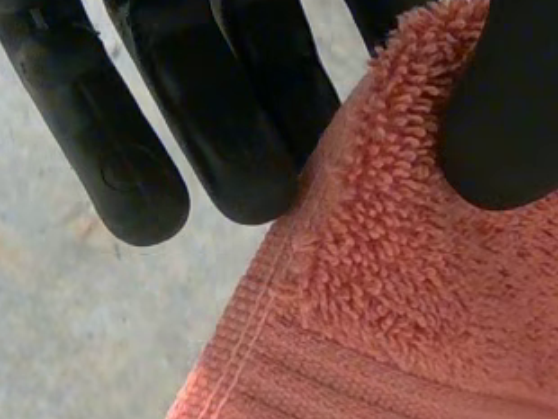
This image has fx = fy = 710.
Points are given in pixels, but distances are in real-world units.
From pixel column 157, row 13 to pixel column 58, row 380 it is 46.8 cm.
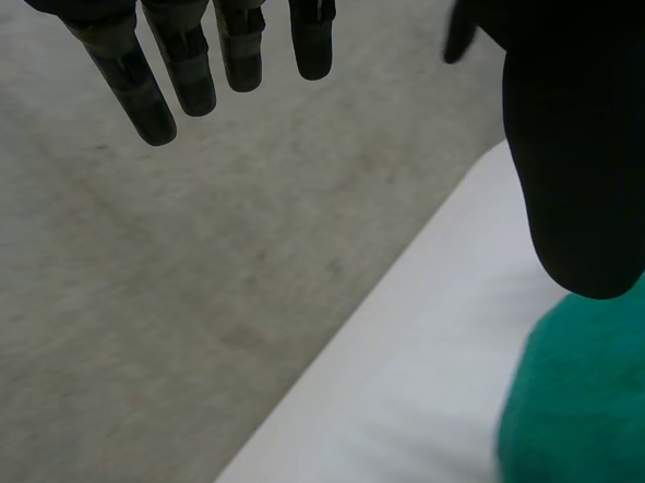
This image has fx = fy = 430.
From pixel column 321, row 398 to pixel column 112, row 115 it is 47.2 cm.
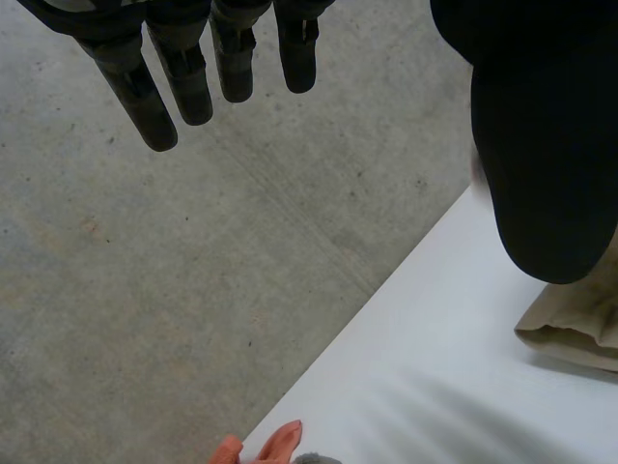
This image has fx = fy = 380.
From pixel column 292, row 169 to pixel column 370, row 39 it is 30.2 cm.
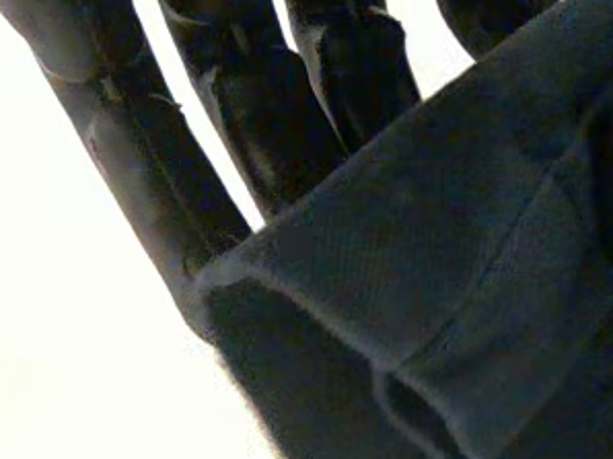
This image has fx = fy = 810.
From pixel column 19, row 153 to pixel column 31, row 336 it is 12.5 cm.
